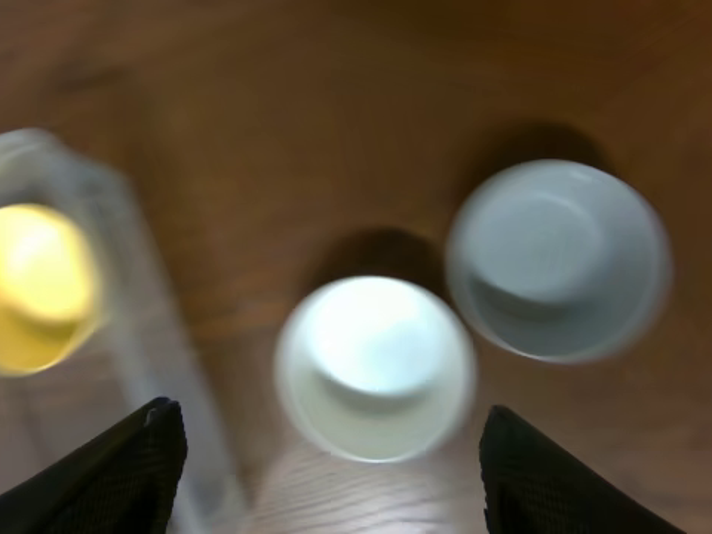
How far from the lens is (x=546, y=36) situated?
329 millimetres

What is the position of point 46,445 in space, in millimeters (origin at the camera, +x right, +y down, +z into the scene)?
(-256, 148, 381)

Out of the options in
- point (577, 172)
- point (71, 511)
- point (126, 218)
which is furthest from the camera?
point (126, 218)

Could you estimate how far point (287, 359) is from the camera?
329mm

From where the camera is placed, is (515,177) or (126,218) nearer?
(515,177)

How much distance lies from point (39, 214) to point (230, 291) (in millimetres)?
142

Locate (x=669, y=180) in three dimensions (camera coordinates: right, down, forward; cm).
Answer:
(20.6, -5.7, 32.8)

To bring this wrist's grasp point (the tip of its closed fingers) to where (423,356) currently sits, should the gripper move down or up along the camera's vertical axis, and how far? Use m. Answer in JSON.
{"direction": "down", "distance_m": 0.028}

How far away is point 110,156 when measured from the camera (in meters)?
0.362

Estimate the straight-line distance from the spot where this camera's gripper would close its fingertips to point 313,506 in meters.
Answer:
0.307

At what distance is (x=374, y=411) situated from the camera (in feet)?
1.110

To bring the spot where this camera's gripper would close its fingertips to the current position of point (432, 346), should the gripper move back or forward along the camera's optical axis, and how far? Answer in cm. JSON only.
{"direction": "forward", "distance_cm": 24.4}

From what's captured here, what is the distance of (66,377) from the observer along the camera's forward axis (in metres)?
0.374

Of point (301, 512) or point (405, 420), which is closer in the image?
point (405, 420)

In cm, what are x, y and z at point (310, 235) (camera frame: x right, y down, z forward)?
(-3.4, -2.3, 35.2)

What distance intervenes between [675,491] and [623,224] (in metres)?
0.189

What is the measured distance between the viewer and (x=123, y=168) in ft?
1.186

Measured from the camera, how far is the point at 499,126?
335 millimetres

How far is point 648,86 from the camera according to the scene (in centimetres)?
32.5

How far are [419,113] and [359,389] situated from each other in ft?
0.656

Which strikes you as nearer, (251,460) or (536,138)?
(536,138)

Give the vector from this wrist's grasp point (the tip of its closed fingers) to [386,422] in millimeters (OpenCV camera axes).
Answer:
(27, 72, 239)

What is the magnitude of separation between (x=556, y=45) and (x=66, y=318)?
0.392 metres

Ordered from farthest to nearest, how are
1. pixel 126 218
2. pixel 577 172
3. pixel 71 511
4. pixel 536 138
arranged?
pixel 126 218, pixel 536 138, pixel 577 172, pixel 71 511

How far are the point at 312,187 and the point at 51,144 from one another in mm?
215

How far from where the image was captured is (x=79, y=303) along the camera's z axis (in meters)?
0.338

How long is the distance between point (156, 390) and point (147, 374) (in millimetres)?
15
